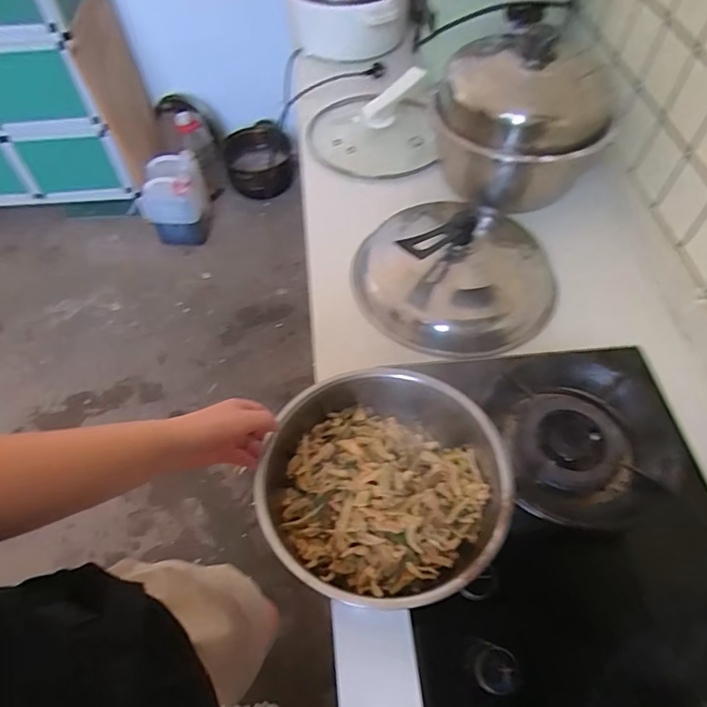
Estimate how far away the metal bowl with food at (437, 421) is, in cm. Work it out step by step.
Edges: (253, 487), (513, 487)
Physical size ≈ 31.5 cm
Size in pixels = 513 - 253 = 260 px
Focal length ≈ 490 px
Distance = focal length × physical size / size in pixels = 490 × 31.5 / 260 = 59.4 cm
